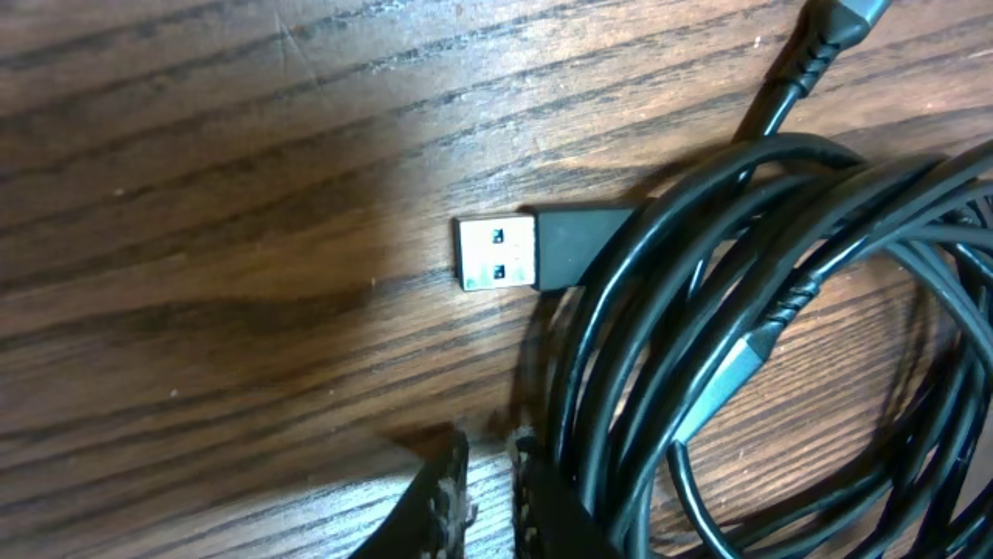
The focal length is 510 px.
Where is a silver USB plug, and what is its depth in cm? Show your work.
Position in the image: (494, 238)
Edge pixels: (458, 255), (535, 248)
Size in the image = √((535 - 458)² + (255 - 248)²) = 77 px
Actual size ≈ 1.4 cm
Depth = focal length · actual size / size in the image = 510 · 1.4 / 77 = 9.3 cm
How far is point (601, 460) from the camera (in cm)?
8.7
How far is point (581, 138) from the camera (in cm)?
8.9
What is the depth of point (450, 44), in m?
0.077
